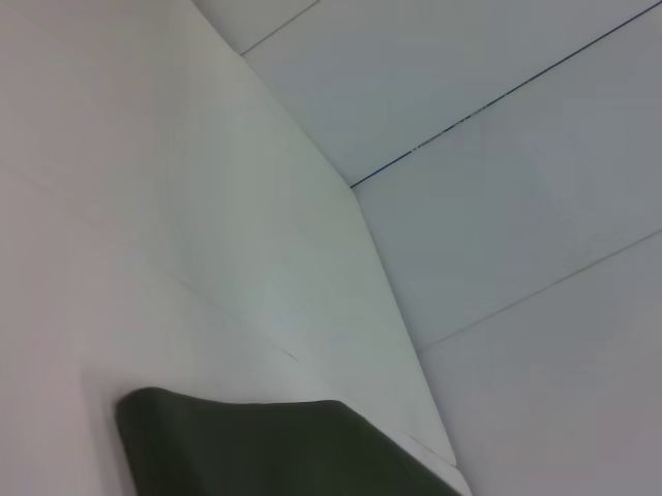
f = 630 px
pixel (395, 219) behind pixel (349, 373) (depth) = 18.6 inches.
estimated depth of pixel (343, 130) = 43.0 inches.
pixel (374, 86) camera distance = 40.7 inches.
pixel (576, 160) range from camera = 38.8 inches.
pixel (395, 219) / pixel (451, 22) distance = 13.5 inches.
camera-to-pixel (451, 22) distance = 38.3 inches.
